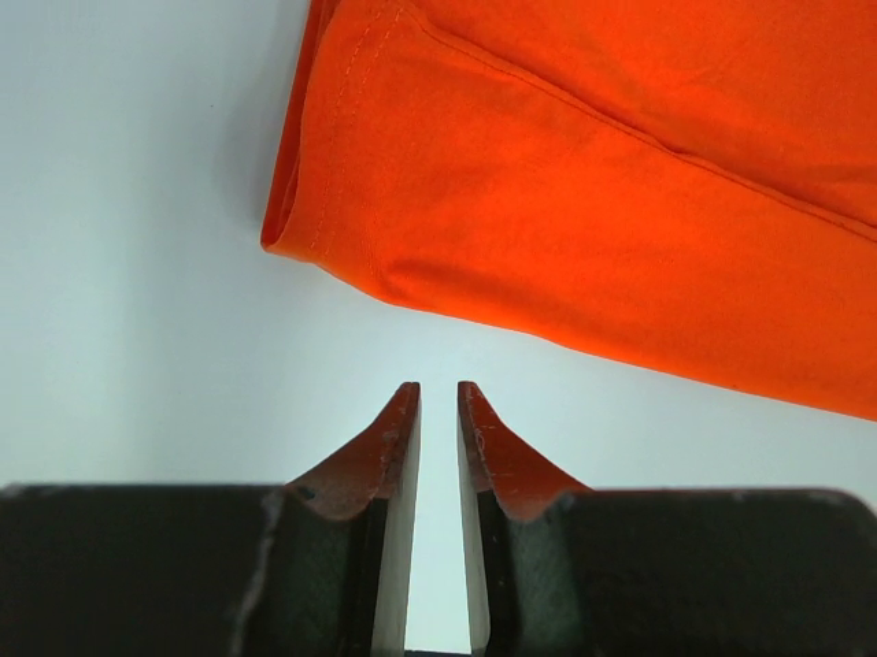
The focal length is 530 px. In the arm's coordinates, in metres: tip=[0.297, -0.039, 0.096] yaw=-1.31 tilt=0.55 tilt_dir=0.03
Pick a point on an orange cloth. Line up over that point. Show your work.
Orange cloth: pixel (622, 181)
Spot straight below the gripper: (426, 315)
Offset right in the picture ≈ 0.078 m
Offset up in the picture ≈ 0.054 m
Picture right, in the arm's axes = (cos(yaw), sin(yaw)) = (cos(-1.31), sin(-1.31)) = (0.258, -0.966)
Picture up, in the arm's axes = (-sin(yaw), cos(yaw)) = (0.966, 0.258)
Move = offset right × picture right + offset up × picture up = 0.078 × (0.258, -0.966) + 0.054 × (0.966, 0.258) = (0.072, -0.061) m
Goal = tip + move = (0.297, -0.039) + (0.072, -0.061) = (0.369, -0.100) m
Distance to move = √(0.072² + (-0.061)²) = 0.094 m
Lined up already (within 0.02 m)? 0.094 ≥ 0.02, so no
